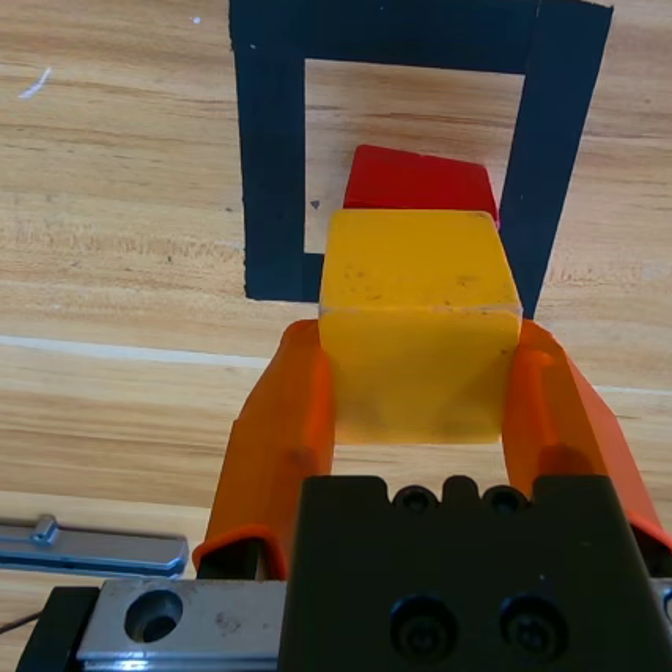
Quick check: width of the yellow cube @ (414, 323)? 4.1 cm.
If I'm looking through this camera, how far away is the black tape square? 18.9 cm.
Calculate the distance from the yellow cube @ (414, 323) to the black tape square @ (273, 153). 9.1 cm.
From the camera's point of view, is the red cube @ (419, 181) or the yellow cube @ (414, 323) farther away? The red cube.
